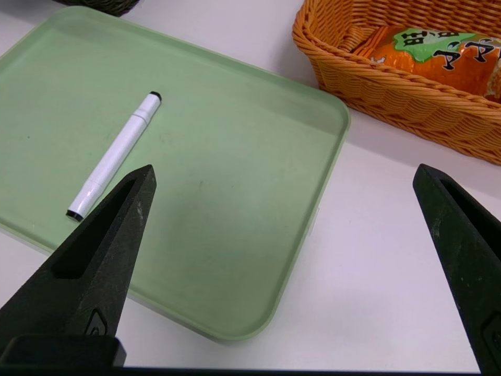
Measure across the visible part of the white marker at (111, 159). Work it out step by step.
Actual span ≈ 14.9 cm
Edges: (72, 218), (157, 93)
Span in pixels = √((157 − 72)² + (218 − 93)²) = 151 px
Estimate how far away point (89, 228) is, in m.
0.086
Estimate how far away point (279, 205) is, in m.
0.316
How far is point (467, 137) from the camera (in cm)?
32.4
